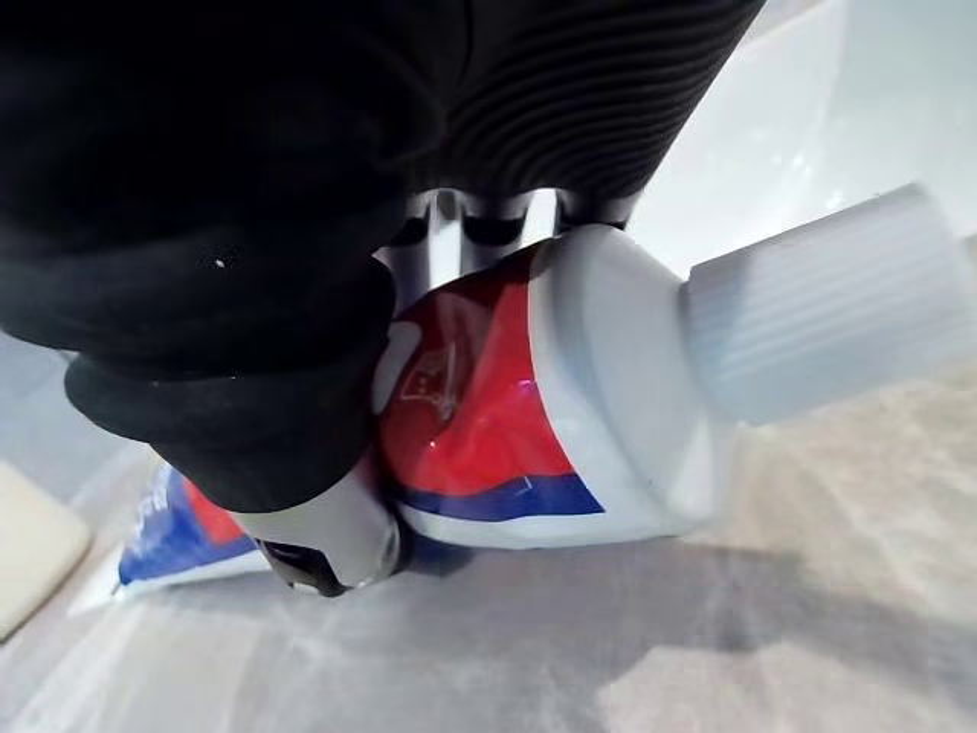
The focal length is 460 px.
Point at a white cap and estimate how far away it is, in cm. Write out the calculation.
Pixel: (857, 301)
Opposite edges: (804, 224), (859, 393)
Size in pixels = sqrt((859 - 804)^2 + (393 - 224)^2) = 178 px
Physical size: about 2.4 cm
Depth = focal length * physical size / size in pixels = 460 * 2.4 / 178 = 6.2 cm
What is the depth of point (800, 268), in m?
0.061
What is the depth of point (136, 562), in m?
0.160
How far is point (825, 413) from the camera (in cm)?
10.5
